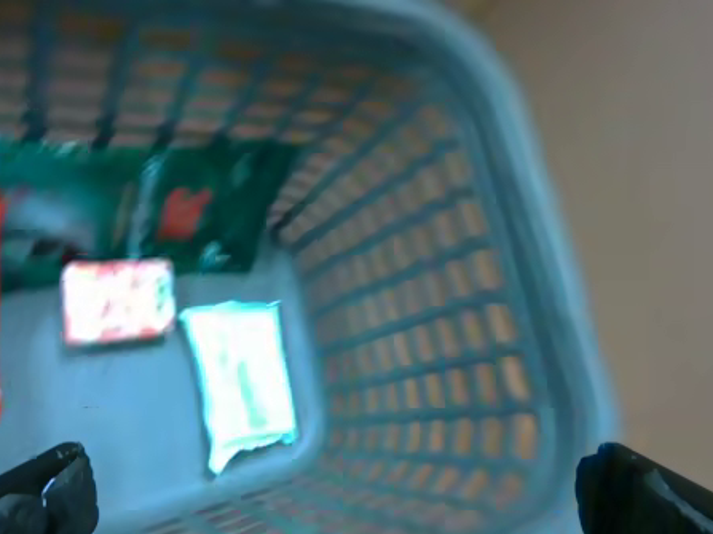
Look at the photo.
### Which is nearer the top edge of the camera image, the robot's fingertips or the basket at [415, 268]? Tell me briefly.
The basket at [415, 268] is nearer the top of the camera image than the robot's fingertips.

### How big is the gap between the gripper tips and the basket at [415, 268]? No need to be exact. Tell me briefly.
About 29 cm from the basket.

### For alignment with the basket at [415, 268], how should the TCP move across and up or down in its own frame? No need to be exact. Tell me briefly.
You'd move 5 cm to the right and 8 cm down.

